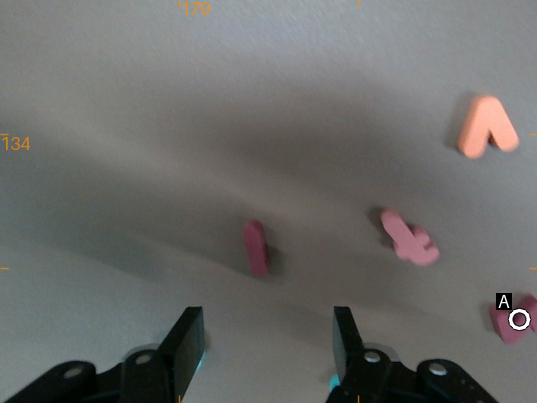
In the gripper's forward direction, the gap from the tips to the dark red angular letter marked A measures 2.1 cm.
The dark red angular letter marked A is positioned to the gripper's right.
